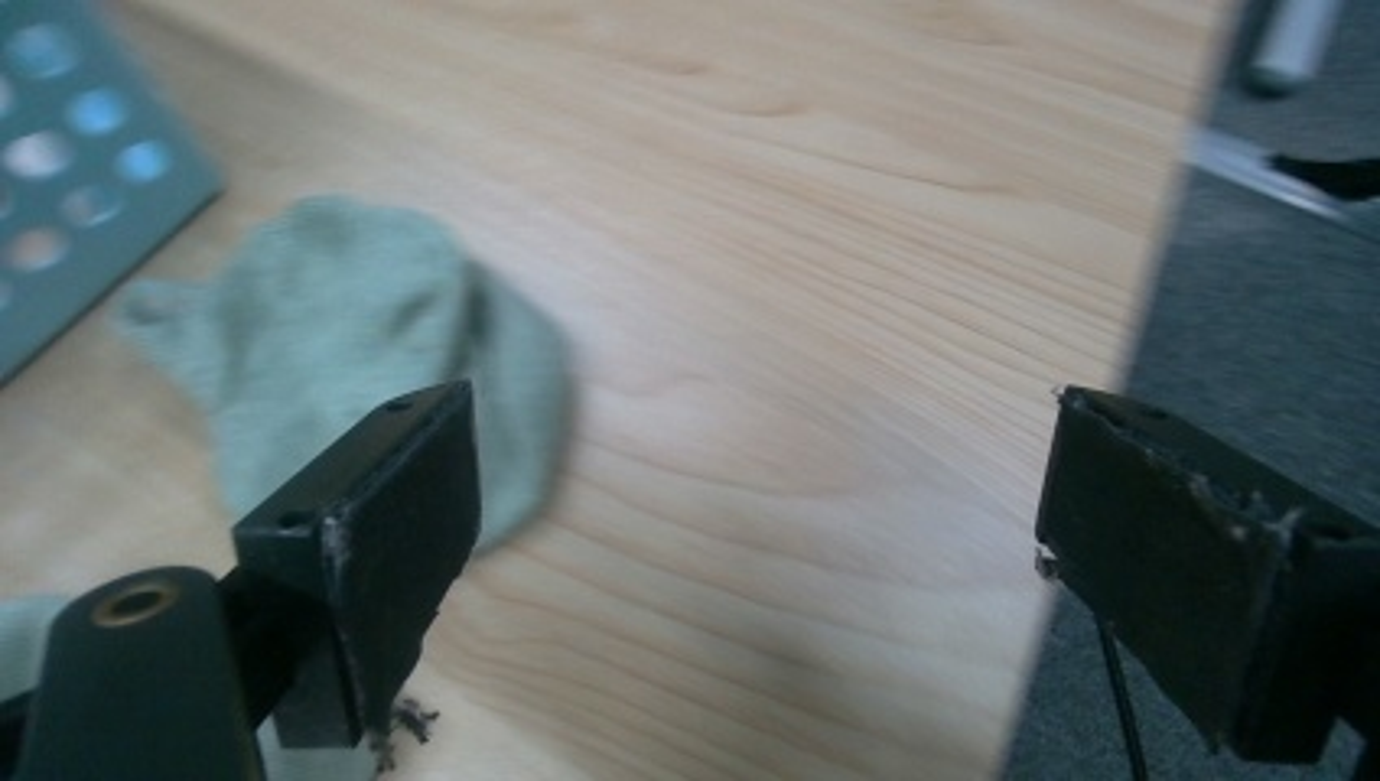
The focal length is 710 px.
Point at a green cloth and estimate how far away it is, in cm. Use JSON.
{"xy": [343, 327], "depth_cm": 16.2}
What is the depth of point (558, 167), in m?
0.204
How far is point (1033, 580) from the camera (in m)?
0.154
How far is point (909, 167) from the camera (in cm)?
20.7
